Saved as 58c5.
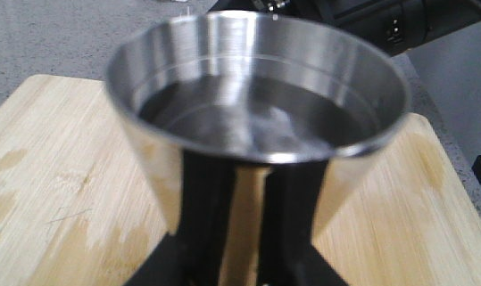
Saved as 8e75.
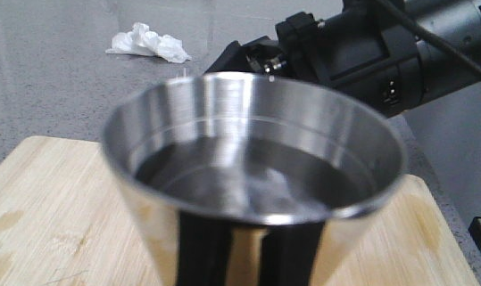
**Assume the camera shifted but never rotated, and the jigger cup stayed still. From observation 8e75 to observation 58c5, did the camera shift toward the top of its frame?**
no

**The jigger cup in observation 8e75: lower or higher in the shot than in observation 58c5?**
lower

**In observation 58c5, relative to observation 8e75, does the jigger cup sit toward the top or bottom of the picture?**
top

